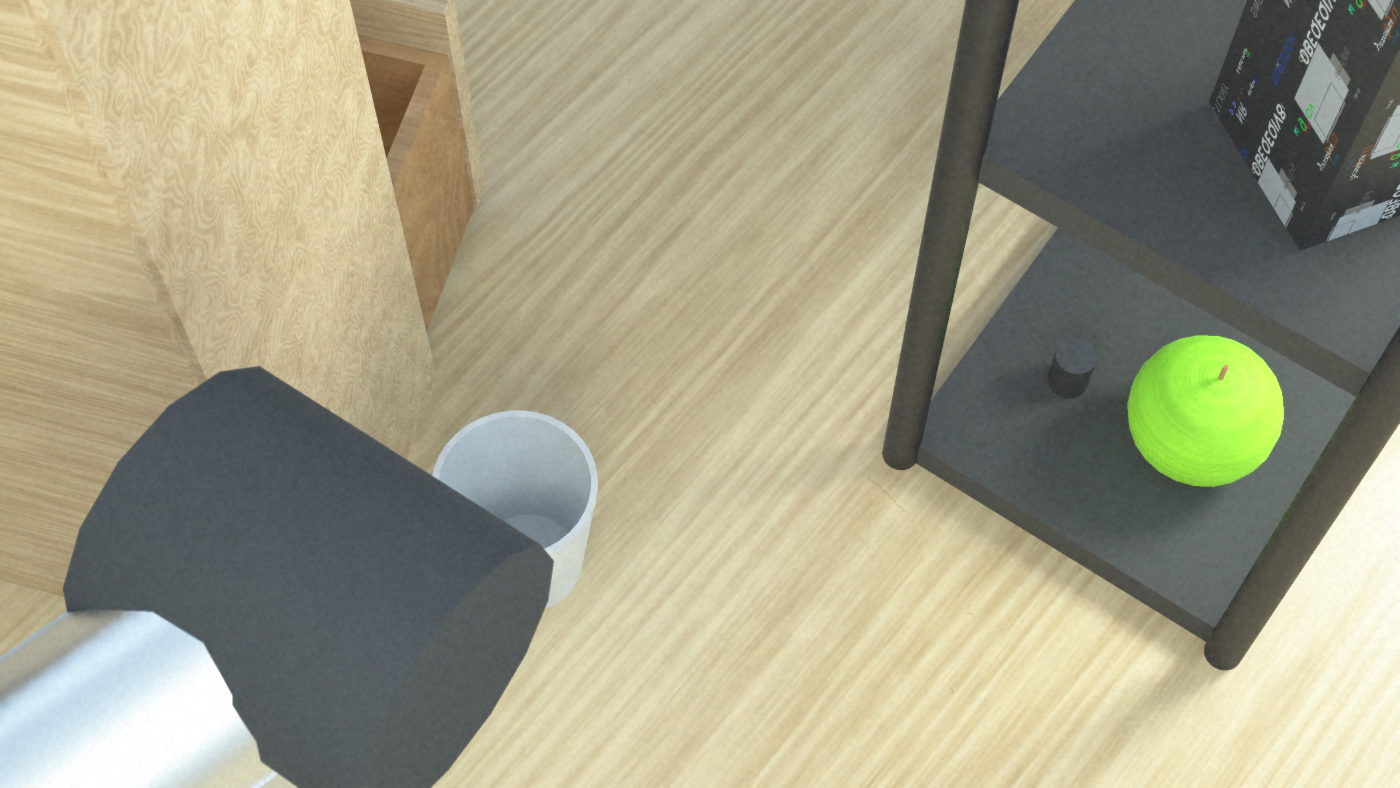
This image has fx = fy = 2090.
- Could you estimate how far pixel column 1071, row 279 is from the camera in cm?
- 102.8 cm.
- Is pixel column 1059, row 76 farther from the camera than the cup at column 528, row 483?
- No.
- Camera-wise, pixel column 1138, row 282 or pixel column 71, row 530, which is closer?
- Pixel column 71, row 530.
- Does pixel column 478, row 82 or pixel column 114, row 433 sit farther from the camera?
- Pixel column 478, row 82.
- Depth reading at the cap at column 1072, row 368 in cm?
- 97.6 cm.
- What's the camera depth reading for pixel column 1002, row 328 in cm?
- 101.5 cm.
